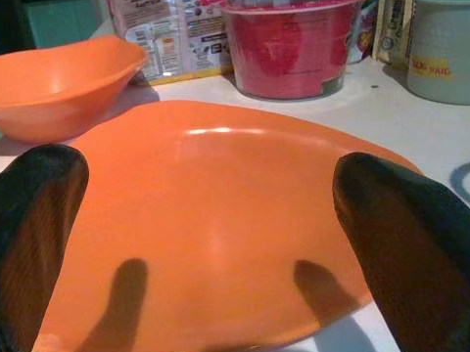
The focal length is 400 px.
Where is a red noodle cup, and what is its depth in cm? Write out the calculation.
Pixel: (288, 38)
Endpoints: (231, 54), (349, 37)
Apparent size = √((349 - 231)² + (54 - 37)²) = 119 px
True size ≈ 10.4 cm
Distance from the camera = focal length · true size / apparent size = 400 · 10.4 / 119 = 35.0 cm
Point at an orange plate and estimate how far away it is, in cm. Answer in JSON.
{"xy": [208, 251], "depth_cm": 20.1}
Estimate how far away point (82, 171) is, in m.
0.101
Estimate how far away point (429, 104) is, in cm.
33.1
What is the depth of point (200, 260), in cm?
19.5
